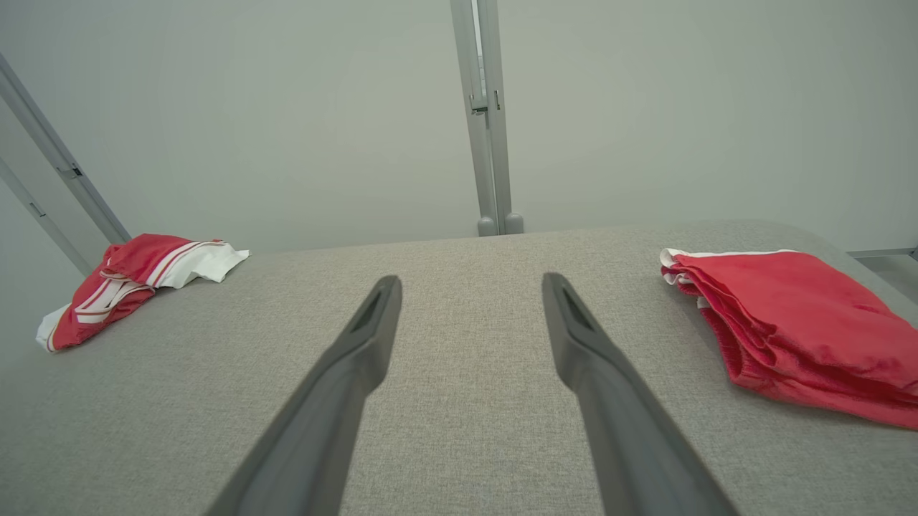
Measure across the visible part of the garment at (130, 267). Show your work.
Actual size ~ 8.0 cm
Opposite edges: (120, 244), (145, 301)
Size in the image = sqrt((145 - 120)**2 + (301 - 244)**2) = 62 px
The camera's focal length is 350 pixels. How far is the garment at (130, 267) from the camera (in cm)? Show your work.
Depth = focal length * actual size / size in the image = 350 * 8.0 / 62 = 45.2 cm
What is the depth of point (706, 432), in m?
0.23
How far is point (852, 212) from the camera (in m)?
0.67
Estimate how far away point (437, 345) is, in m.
0.31
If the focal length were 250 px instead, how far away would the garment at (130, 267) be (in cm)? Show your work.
Depth = focal length * actual size / size in the image = 250 * 8.0 / 62 = 32.3 cm
